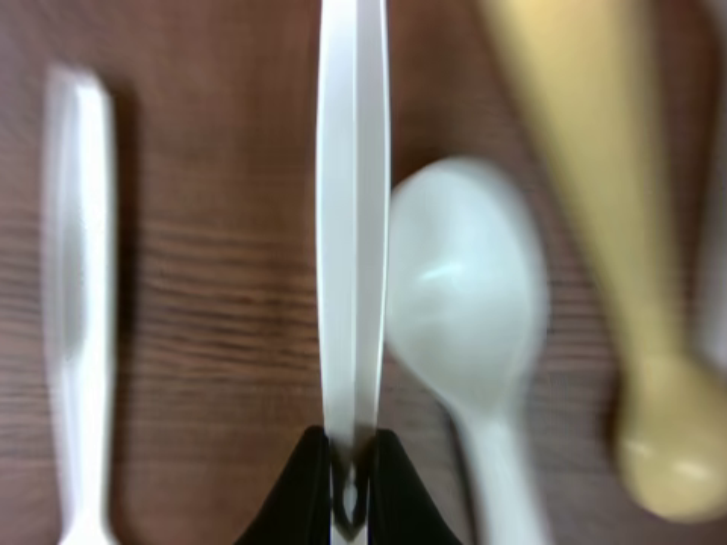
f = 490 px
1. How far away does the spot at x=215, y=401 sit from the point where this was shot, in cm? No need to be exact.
approx. 11 centimeters
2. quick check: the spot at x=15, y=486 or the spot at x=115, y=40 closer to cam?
the spot at x=115, y=40
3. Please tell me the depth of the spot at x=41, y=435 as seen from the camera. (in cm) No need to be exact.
approx. 11 centimeters
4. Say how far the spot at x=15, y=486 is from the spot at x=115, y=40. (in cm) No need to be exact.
approx. 10 centimeters
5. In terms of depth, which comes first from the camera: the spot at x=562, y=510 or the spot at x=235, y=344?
the spot at x=235, y=344
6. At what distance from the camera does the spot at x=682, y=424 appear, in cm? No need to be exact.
approx. 12 centimeters
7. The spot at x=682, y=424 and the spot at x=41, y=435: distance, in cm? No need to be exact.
approx. 15 centimeters
